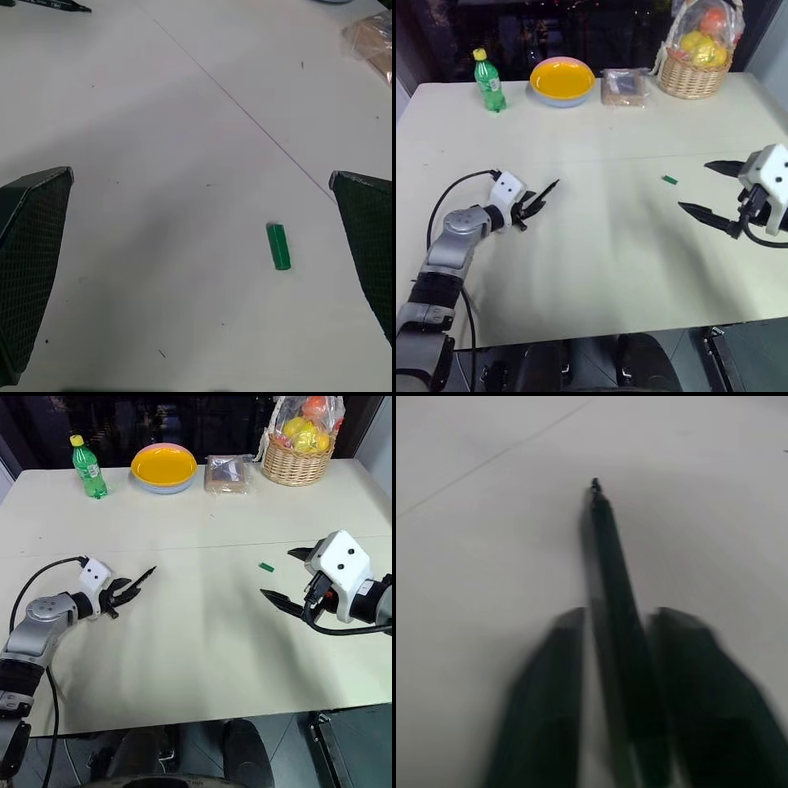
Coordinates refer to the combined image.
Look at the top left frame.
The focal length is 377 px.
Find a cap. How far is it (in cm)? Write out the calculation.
Pixel: (278, 245)
Edge pixels: (273, 222), (284, 271)
Size in the image = √((284 − 273)² + (271 − 222)²) = 50 px
True size ≈ 3.7 cm
Distance from the camera = focal length × true size / size in the image = 377 × 3.7 / 50 = 27.9 cm
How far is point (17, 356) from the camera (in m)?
0.068
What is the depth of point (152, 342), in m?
0.218
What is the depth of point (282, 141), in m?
0.364
